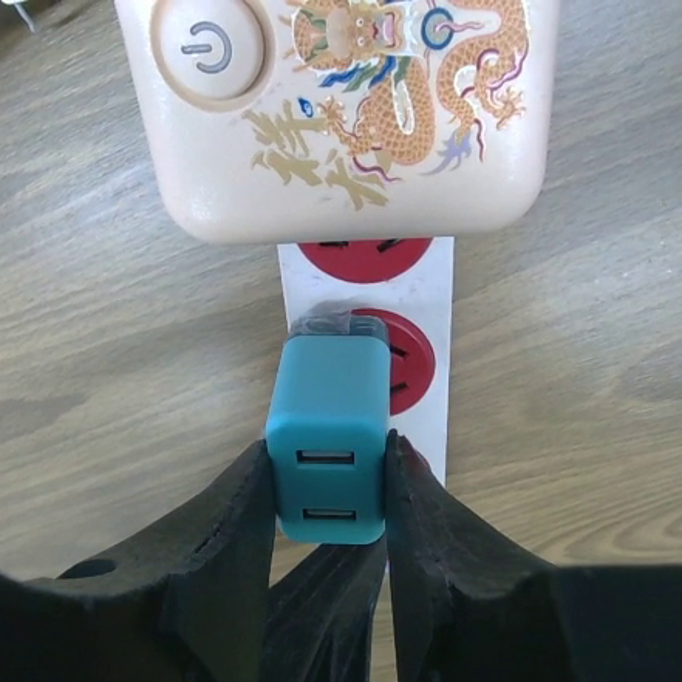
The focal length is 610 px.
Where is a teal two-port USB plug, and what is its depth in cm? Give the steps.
Pixel: (327, 449)
Opposite edges: (265, 429), (387, 429)
Size in the image = 387 − 265 = 122 px
Real size ≈ 2.6 cm
Distance from the camera = focal length × real size / size in the image = 610 × 2.6 / 122 = 13.0 cm
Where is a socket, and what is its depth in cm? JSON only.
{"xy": [367, 260], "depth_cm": 16.2}
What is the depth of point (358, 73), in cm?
8.4
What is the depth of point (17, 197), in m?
0.209
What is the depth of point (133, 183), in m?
0.203
